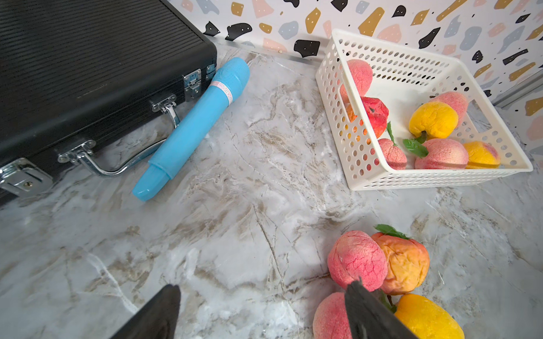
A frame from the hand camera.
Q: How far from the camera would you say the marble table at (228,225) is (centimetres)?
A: 24.2 centimetres.
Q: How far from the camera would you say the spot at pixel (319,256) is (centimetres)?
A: 26.3 centimetres.
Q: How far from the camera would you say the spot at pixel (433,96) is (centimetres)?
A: 50.0 centimetres.
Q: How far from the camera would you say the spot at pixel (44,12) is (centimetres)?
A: 21.2 centimetres.
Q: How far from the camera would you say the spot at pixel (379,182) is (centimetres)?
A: 29.8 centimetres.
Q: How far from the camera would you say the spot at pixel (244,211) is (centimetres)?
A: 25.5 centimetres.
